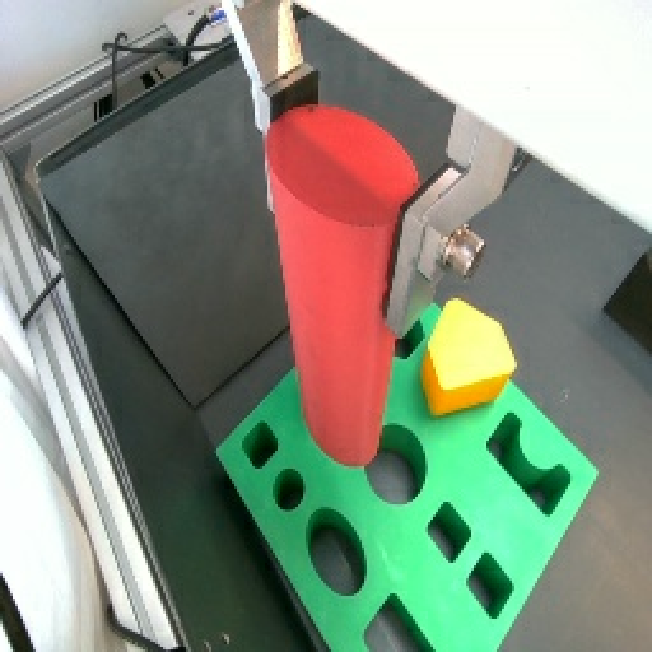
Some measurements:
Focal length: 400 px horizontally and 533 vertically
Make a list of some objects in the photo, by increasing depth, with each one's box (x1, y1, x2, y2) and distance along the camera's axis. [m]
yellow block: [423, 298, 517, 415], 0.317 m
green shape sorter board: [216, 306, 596, 652], 0.326 m

